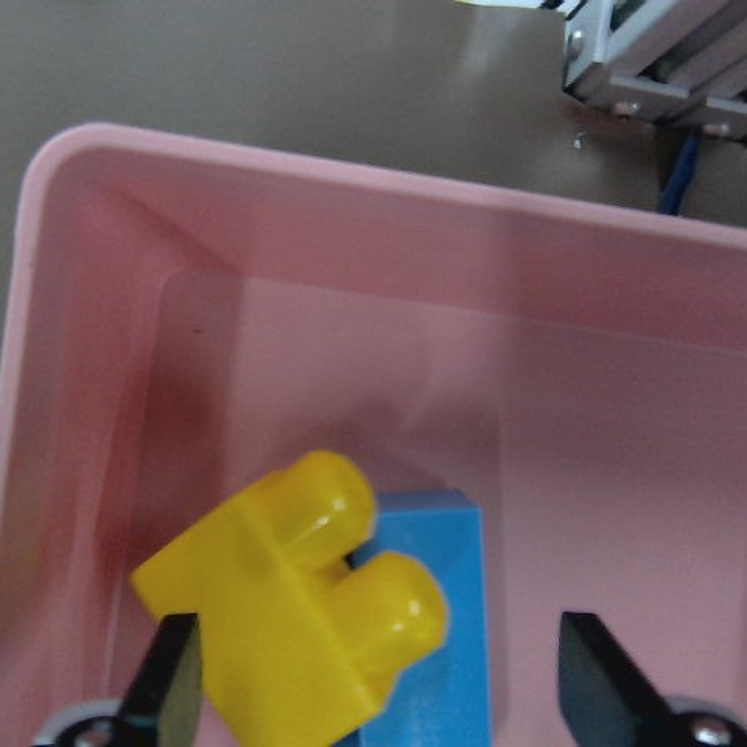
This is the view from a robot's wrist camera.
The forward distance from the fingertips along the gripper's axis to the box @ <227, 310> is 8.4 cm.
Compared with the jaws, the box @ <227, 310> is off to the left.
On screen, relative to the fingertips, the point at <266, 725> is lower.
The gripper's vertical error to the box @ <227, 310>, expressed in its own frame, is 7.0 cm up.
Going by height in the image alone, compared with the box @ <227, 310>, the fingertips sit lower.
